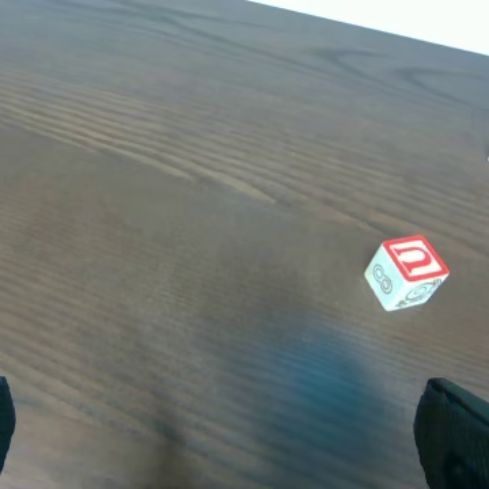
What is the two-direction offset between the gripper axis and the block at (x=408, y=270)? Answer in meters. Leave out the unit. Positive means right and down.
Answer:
(+0.112, +0.050)
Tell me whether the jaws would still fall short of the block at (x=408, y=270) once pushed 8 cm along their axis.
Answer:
Yes
